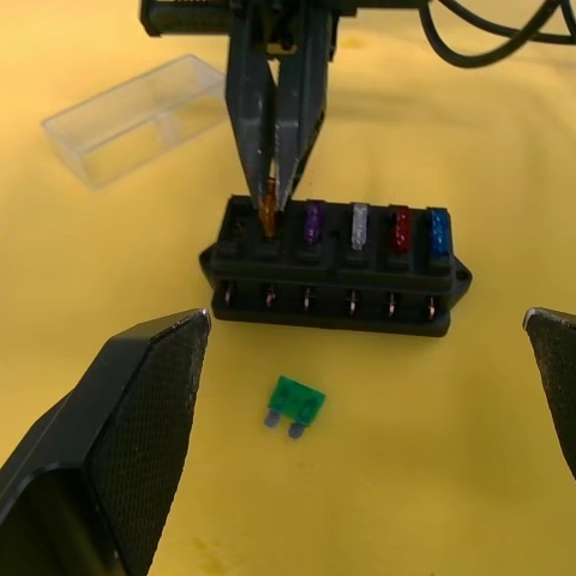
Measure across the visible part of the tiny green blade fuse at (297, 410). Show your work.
True size ≈ 1.8 cm
Endpoints: (270, 398), (315, 418)
Apparent size = √((315 − 270)² + (418 − 398)²) = 49 px
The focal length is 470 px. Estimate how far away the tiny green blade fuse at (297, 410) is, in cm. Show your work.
Distance from the camera = focal length × true size ÷ apparent size = 470 × 1.8 ÷ 49 = 17.3 cm
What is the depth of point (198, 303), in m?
0.200
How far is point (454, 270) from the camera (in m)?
0.172
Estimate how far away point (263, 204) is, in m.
0.170
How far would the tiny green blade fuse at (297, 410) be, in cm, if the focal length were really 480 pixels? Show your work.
Distance from the camera = focal length × true size ÷ apparent size = 480 × 1.8 ÷ 49 = 17.6 cm
